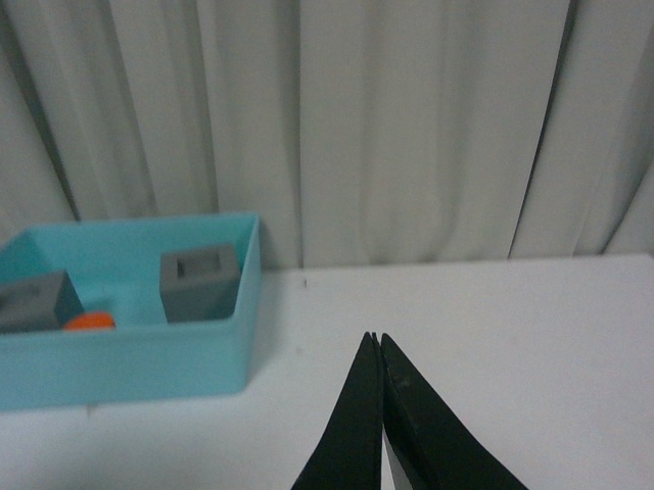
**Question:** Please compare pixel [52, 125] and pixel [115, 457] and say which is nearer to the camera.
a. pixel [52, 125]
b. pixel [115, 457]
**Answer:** b.

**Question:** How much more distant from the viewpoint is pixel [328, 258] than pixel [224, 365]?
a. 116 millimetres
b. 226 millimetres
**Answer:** b.

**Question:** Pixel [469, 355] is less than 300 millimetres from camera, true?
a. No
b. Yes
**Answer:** a.

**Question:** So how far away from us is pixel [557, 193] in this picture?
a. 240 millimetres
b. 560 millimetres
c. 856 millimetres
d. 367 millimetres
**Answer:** b.

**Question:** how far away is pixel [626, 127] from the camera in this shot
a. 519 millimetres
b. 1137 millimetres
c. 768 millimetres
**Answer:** a.

